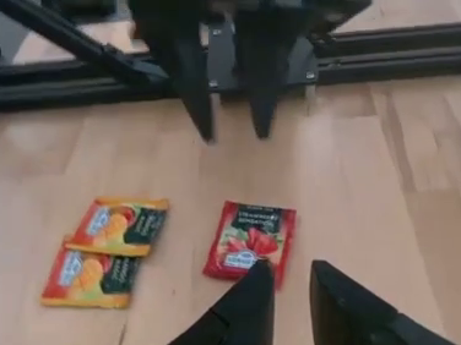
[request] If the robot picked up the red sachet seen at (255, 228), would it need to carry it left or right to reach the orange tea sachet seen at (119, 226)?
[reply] left
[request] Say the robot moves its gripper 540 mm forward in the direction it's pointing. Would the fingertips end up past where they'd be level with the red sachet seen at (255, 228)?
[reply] yes
